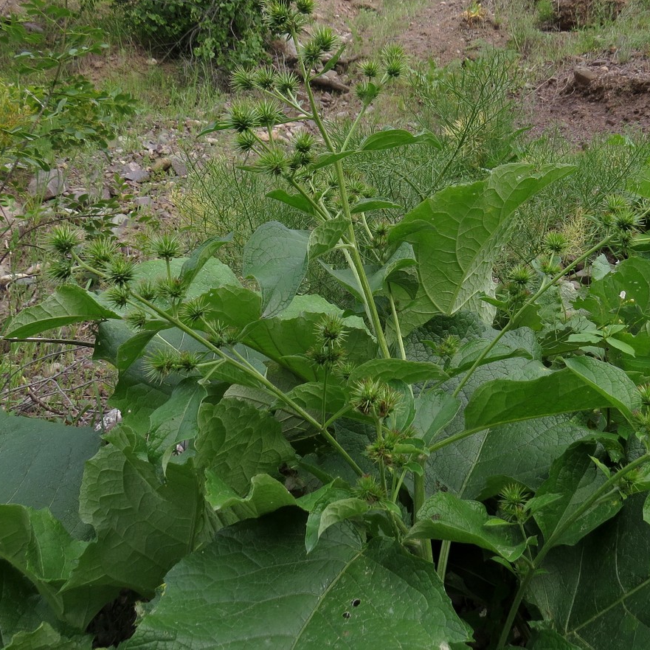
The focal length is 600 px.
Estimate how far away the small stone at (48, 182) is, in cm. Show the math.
Edges: (27, 187), (65, 187)
Real size ≈ 25.3 cm
Size in the image = 65 − 27 = 38 px
Depth = focal length × real size ÷ size in the image = 600 × 25.3 ÷ 38 = 399.5 cm
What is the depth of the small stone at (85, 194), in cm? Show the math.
Edges: (69, 193), (111, 191)
Real size ≈ 27.7 cm
Size in the image = √((111 − 69)² + (193 − 191)²) = 42 px
Depth = focal length × real size ÷ size in the image = 600 × 27.7 ÷ 42 = 395.7 cm
